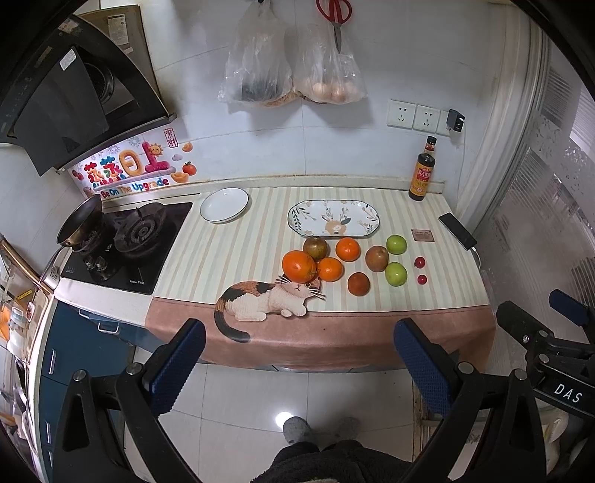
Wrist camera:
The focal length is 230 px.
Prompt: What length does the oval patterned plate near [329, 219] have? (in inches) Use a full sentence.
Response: At its longest, the oval patterned plate near [329, 219] measures roughly 11 inches.

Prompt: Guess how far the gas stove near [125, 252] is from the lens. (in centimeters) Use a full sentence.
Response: The gas stove near [125, 252] sits 63 centimeters from the camera.

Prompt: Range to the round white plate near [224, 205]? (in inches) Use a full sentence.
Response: Along the camera's viewing axis, the round white plate near [224, 205] is 30 inches out.

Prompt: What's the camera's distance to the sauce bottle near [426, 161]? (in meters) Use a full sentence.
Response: Measured from the camera, the sauce bottle near [426, 161] is 0.62 meters away.

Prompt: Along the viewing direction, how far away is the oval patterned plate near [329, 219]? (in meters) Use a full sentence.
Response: Relative to the camera, the oval patterned plate near [329, 219] sits at a depth of 0.70 meters.

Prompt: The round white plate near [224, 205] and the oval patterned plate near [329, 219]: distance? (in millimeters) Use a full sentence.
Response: Taking depth into account, the round white plate near [224, 205] and the oval patterned plate near [329, 219] are 374 millimeters apart.

